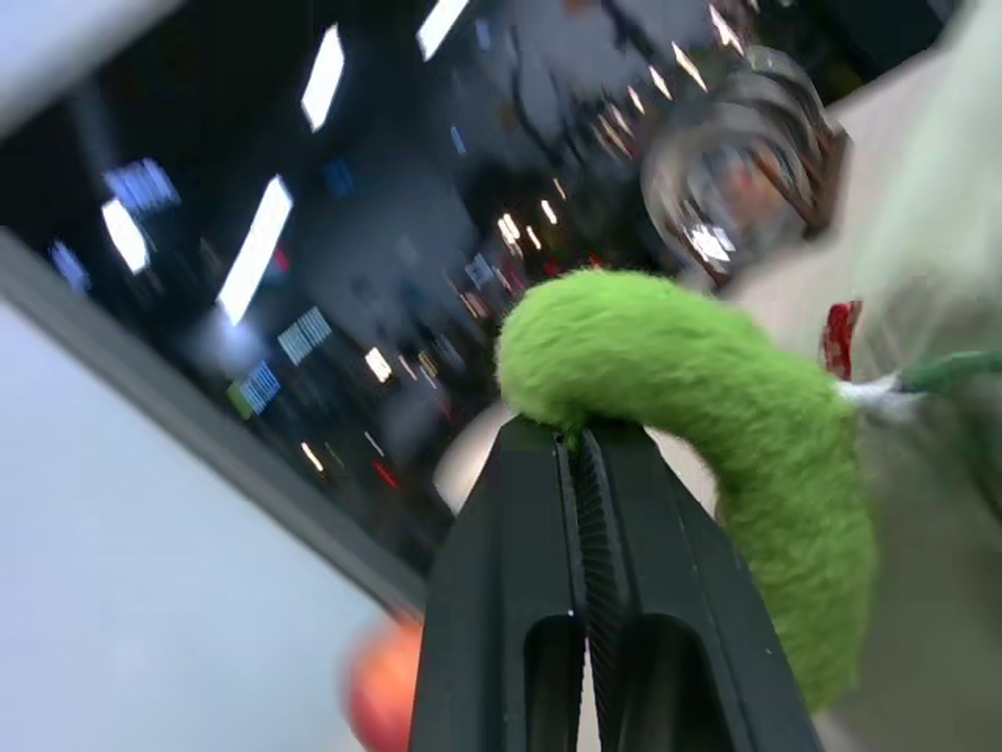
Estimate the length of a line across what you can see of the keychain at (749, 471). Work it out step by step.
True size ≈ 6.3 cm
Edges: (559, 278), (869, 593)
Apparent size = √((869 − 559)² + (593 − 278)²) = 442 px
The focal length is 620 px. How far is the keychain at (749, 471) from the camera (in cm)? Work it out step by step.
Distance = focal length × true size ÷ apparent size = 620 × 6.3 ÷ 442 = 8.8 cm
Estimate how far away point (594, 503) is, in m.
0.074
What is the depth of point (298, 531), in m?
0.730
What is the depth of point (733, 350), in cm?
8.3
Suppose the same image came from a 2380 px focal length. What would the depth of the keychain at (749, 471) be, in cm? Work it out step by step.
Distance = focal length × true size ÷ apparent size = 2380 × 6.3 ÷ 442 = 33.9 cm
